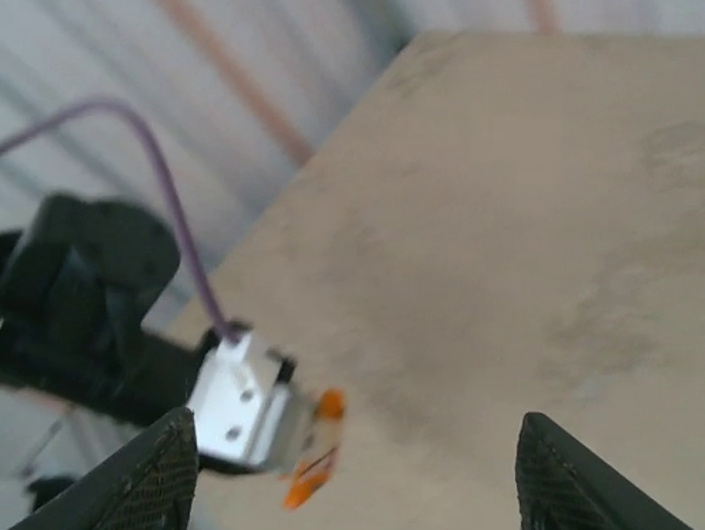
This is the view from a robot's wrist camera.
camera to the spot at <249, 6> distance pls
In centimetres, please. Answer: 79 cm
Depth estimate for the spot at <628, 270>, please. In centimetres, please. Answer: 48 cm
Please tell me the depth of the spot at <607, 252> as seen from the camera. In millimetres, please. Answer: 501 mm
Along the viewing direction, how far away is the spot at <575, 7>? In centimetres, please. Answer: 66 cm
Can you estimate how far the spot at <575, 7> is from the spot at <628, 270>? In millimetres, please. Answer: 362 mm
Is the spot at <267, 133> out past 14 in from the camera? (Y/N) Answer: Y
